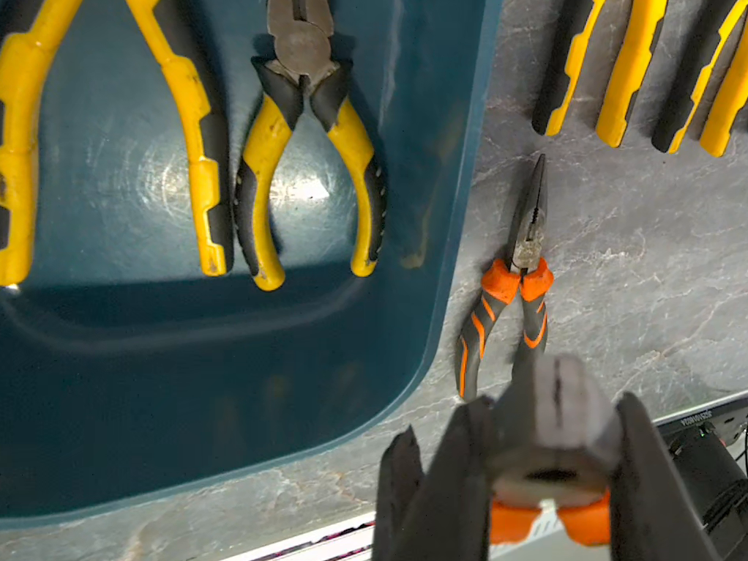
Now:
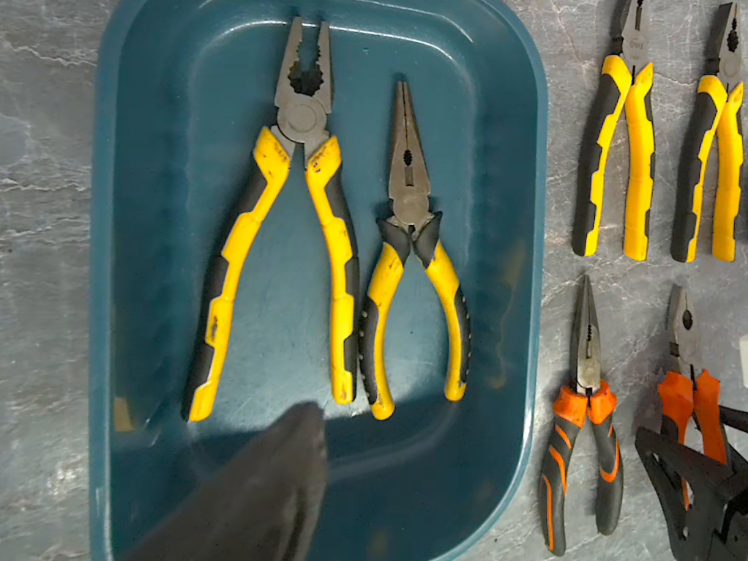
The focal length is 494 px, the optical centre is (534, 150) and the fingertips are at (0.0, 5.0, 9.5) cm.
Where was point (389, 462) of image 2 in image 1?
[277, 326]
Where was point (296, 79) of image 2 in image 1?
out of view
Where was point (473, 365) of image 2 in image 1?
[385, 243]
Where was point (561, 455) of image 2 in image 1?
[482, 323]
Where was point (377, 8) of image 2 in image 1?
out of view
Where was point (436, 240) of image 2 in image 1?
[342, 97]
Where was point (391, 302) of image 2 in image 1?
[274, 169]
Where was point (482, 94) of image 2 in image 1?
out of view
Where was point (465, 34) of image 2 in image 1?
out of view
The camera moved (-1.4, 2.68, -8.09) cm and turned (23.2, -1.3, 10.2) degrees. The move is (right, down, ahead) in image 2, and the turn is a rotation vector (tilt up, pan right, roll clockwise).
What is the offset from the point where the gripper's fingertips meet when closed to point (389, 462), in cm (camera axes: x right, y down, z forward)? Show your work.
Match in image 1: (277, 326)
Lens distortion: small
Corrected for the turn = (277, 326) rotated by (-23.2, 1.3, -10.2) degrees = (281, 664)
Disparity in y = 664 - 462 = 202 px
Pixels from centre = 664 - 150 = 514 px
Depth = (focal length × move down - pixels from centre × move ahead) / disparity = (494 × 2.68 - 514 × (-8.09)) / 202 = (1323.92 - (-4158.26)) / 202 = 5482.18 / 202 = 27.1 cm
Right of the camera ≈ -8.0 cm
Down from the camera ≈ 16.1 cm
From the fingertips = (right, down, depth) - fingertips = (-8.0, 16.1, 27.1) - (0.0, 5.0, 9.5) = (-8.0, 11.1, 17.6) cm
If I closed now, would that point be between the fingertips? no
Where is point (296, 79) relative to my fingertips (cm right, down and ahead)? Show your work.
Match in image 1: out of view, so can't triangulate
Depth by eye ≈ 23.5 cm
Right of the camera ≈ -11.4 cm
Down from the camera ≈ -3.2 cm
From the fingertips = (right, down, depth) - fingertips = (-11.4, -3.2, 23.5) - (0.0, 5.0, 9.5) = (-11.4, -8.2, 14.0) cm
If I closed now, would that point be between the fingertips? no
